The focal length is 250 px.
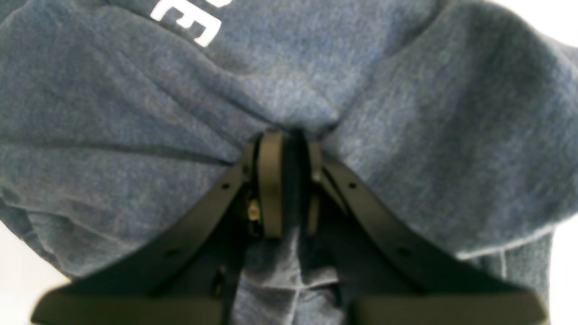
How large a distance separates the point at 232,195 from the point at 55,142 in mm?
98

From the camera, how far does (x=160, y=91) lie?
104mm

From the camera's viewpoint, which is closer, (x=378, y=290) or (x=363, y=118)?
(x=378, y=290)

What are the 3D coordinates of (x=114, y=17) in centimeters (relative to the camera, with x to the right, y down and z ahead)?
(-7.6, -6.3, 10.6)

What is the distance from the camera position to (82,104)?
0.108 metres

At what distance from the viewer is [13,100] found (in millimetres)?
111

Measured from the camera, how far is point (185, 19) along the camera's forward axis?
0.105 metres

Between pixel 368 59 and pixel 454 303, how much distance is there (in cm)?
9.1

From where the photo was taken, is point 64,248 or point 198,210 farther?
point 64,248

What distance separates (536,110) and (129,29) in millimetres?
161

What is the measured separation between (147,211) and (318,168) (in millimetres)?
73

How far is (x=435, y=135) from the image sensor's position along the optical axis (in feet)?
0.320

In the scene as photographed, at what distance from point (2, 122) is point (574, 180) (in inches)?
9.13

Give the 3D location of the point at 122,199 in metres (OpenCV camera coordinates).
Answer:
(-0.070, 0.015, 0.103)

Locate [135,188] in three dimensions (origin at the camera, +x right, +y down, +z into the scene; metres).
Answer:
(-0.064, 0.011, 0.103)

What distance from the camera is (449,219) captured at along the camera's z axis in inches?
3.64

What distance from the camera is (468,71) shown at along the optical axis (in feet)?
0.312

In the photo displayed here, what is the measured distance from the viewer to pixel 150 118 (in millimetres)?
105

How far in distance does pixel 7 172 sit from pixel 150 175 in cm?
6.8

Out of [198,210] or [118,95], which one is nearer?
[198,210]

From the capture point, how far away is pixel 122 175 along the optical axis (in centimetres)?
10.4
